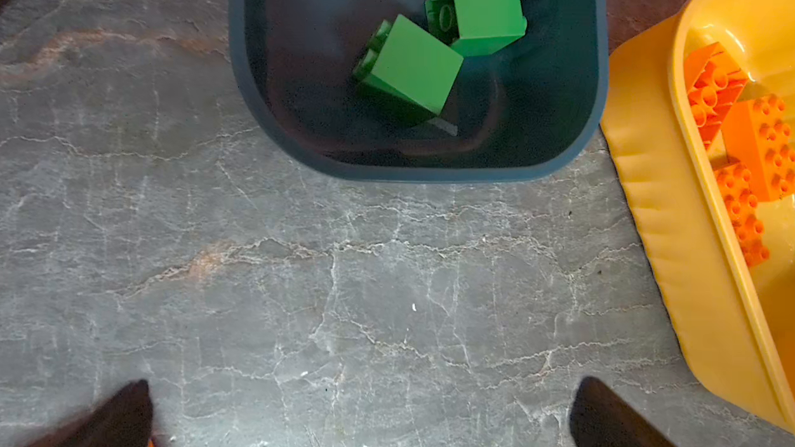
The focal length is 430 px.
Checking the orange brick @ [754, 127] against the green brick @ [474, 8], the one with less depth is the green brick.
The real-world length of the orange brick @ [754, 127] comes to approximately 6.2 cm.
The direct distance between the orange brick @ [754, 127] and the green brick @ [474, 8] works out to 21.5 cm.
